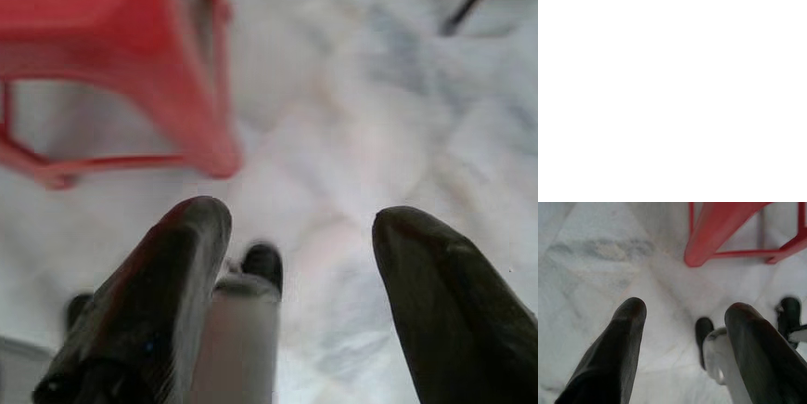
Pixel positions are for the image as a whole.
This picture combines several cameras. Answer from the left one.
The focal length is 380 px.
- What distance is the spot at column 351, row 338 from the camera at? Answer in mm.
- 613 mm
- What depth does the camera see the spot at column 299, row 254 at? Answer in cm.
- 62.6 cm
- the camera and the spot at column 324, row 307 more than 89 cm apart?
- No
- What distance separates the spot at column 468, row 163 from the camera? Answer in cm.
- 68.8 cm
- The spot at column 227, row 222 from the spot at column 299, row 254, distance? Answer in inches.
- 21.0 in
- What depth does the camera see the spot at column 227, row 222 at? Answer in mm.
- 104 mm
